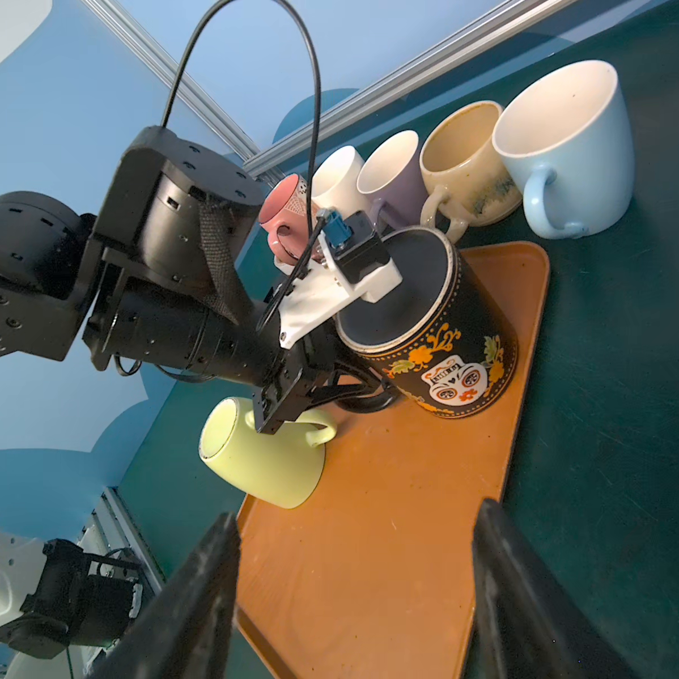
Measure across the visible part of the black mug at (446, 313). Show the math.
Actual size ≈ 8.8 cm
Opposite edges: (390, 380), (477, 277)
Size in the image = sqrt((477 - 390)^2 + (380 - 277)^2) = 135 px
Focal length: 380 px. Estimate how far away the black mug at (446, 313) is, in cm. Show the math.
Depth = focal length * actual size / size in the image = 380 * 8.8 / 135 = 24.8 cm
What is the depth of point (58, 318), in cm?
20.5
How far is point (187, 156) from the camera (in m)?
0.21
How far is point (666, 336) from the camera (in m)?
0.24
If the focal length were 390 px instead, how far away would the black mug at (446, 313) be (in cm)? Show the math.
Depth = focal length * actual size / size in the image = 390 * 8.8 / 135 = 25.4 cm
